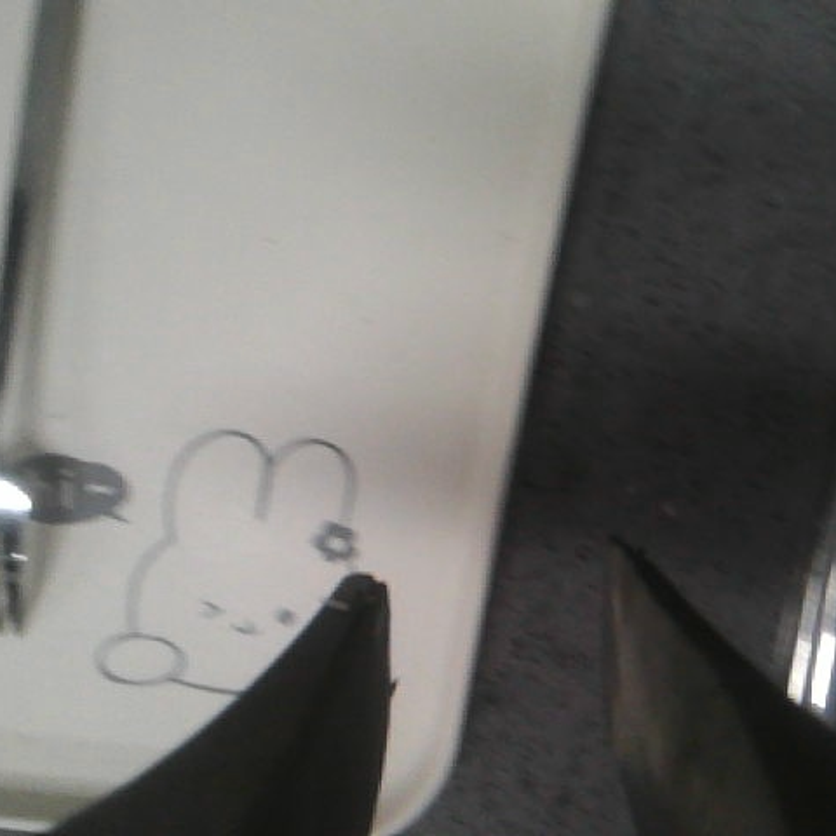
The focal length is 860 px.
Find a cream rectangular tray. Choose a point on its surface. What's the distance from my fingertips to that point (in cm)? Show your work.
Where the fingertips would meet: pixel (507, 633), depth ≈ 11.7 cm
Cream rectangular tray: pixel (310, 195), depth ≈ 22.6 cm
Forward = object depth - fingertip depth = 22.6 - 11.7 = 10.9 cm
Right of the fingertips ≈ -4.9 cm
Down from the fingertips ≈ -8.5 cm
Distance = √(forward² + right² + down²) = √(10.9² + (-4.9)² + (-8.5)²) = 14.7 cm
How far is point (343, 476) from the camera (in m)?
0.229
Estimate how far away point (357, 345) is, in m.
0.229
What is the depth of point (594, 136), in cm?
23.3
